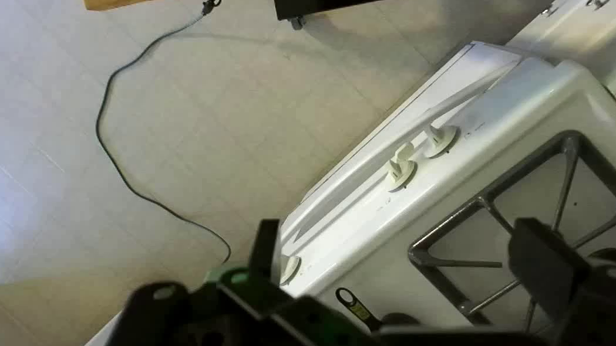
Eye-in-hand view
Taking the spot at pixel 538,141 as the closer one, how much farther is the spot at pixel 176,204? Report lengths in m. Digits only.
1.35
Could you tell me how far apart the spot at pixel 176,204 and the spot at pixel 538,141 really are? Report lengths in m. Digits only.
1.60
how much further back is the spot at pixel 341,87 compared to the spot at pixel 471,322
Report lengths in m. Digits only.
0.88
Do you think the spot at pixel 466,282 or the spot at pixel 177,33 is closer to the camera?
spot at pixel 466,282
